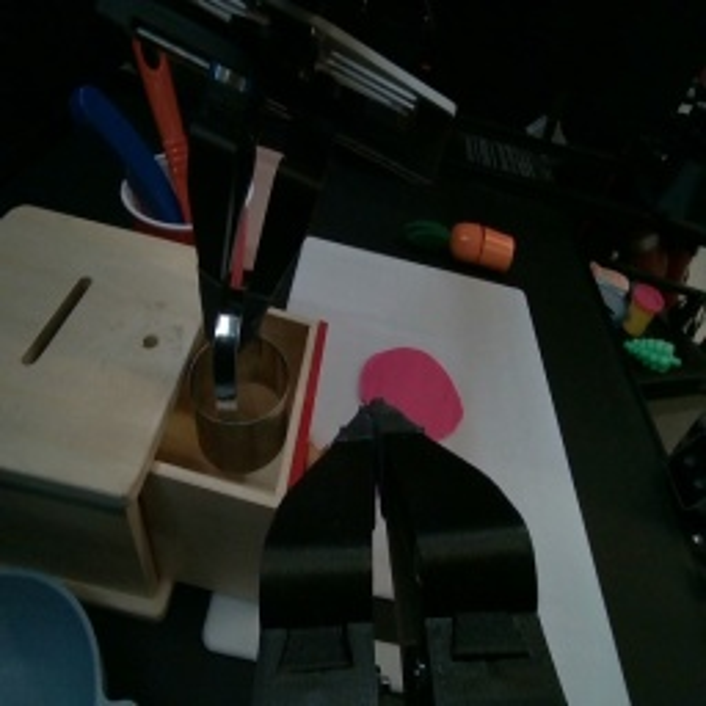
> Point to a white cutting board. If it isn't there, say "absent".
566,541
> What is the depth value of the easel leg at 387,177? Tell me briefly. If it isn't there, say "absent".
absent
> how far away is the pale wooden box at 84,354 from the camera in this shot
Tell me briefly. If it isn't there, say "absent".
That's 206 millimetres.
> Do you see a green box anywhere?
no
